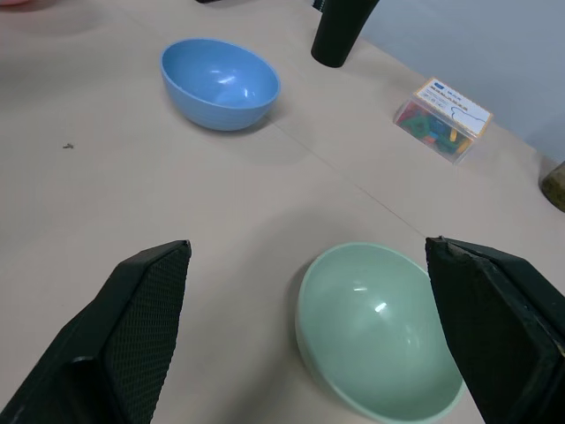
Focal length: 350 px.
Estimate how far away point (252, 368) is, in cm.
25.2
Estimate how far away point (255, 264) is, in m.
0.308
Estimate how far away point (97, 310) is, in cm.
6.4
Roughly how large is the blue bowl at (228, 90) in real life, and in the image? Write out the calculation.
Real span: about 12.5 cm
Endpoints: (162, 56), (268, 110)
Span in pixels = sqrt((268 - 162)^2 + (110 - 56)^2) = 119 px
